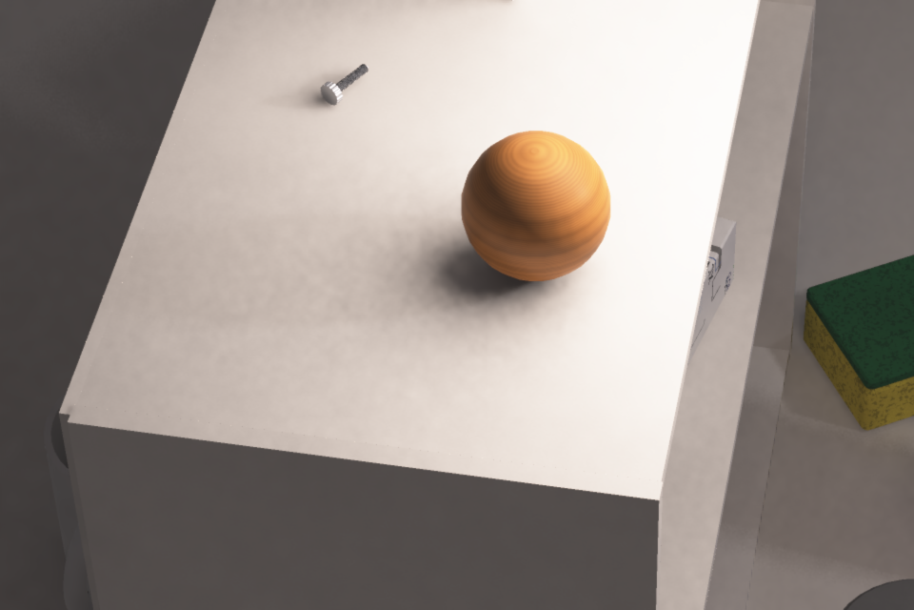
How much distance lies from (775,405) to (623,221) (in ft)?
1.709

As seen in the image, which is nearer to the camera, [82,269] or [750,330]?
[750,330]

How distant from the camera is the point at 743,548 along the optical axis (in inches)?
54.10

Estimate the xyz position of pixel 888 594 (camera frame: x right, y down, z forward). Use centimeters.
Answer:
(16.8, 11.2, 122.6)

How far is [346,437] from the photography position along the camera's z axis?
86.9 cm

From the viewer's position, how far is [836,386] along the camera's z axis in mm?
1442

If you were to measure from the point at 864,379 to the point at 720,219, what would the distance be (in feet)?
0.837

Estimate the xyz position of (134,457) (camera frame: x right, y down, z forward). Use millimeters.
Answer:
(-90, 43, 880)

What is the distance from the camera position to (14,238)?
60.22 inches

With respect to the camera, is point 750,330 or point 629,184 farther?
point 750,330

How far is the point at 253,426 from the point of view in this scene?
2.863 feet

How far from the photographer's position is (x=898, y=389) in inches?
55.64

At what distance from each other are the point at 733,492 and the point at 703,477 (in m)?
0.271

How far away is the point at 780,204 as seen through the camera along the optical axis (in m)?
1.390

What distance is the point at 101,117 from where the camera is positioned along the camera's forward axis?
5.210 feet

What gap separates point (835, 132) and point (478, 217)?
706 millimetres
